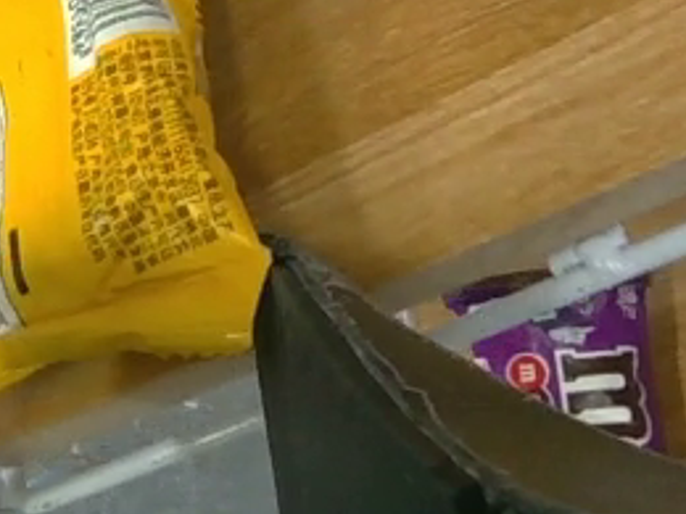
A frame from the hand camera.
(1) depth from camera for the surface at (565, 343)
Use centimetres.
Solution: 36.7 centimeters.
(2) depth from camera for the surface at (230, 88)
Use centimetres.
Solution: 17.6 centimeters.
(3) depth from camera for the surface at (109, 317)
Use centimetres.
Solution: 15.5 centimeters.
